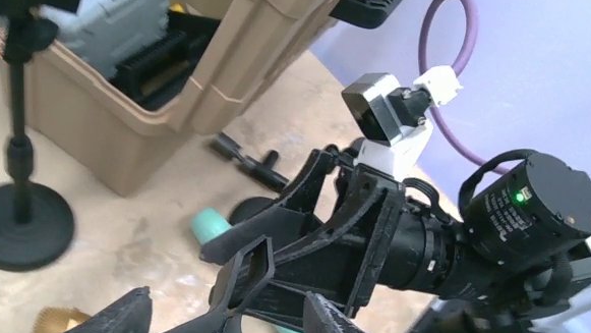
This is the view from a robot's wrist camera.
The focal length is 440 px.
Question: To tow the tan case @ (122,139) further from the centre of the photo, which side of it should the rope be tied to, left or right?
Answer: left

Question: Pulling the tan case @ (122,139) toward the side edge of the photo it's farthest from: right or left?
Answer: right

